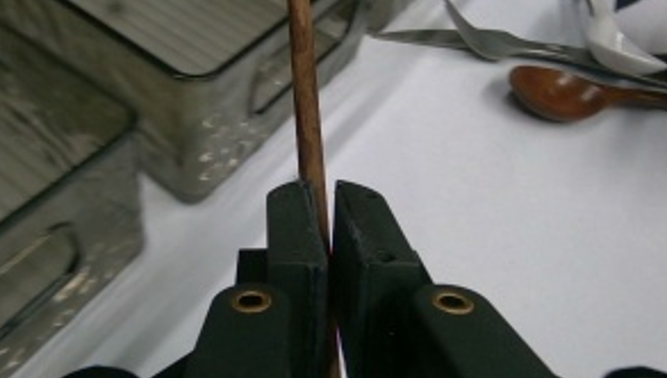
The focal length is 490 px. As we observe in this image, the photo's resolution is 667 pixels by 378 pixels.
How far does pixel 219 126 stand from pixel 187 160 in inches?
0.76

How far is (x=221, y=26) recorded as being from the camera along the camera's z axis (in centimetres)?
28.6

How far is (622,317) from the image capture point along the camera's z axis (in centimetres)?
23.9

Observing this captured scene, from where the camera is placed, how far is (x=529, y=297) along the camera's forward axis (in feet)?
0.763

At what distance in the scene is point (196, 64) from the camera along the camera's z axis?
0.264m

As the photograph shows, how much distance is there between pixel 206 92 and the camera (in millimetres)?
163

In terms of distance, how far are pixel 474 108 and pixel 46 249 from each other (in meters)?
0.240

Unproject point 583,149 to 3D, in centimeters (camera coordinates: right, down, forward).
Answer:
(14.2, -2.3, 29.9)

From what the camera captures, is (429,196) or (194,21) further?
(194,21)

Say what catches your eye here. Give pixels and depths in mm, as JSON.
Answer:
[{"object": "brown chopstick", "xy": [308, 89], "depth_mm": 114}]

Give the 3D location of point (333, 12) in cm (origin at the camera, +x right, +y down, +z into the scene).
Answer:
(-0.1, -7.8, 22.0)

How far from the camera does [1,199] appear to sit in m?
0.193

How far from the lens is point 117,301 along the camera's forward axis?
0.184 m

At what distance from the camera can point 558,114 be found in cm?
29.4

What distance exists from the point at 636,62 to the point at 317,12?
20.7 centimetres

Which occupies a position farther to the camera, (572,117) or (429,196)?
(572,117)

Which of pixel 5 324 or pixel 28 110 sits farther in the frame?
pixel 28 110

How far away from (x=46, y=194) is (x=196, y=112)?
0.202ft
